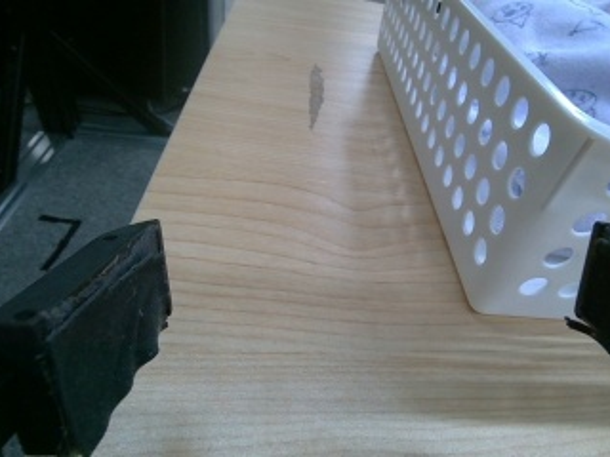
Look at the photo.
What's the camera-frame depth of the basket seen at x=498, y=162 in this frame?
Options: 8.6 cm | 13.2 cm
13.2 cm
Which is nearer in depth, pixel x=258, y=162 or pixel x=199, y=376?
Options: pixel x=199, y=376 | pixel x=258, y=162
pixel x=199, y=376
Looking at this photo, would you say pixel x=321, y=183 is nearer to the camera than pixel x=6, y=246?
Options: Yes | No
Yes
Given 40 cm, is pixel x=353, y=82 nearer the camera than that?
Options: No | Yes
Yes
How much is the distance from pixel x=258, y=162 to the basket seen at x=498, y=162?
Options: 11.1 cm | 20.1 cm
11.1 cm
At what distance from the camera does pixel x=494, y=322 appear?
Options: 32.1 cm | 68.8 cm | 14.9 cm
14.9 cm
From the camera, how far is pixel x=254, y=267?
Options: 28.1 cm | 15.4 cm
15.4 cm
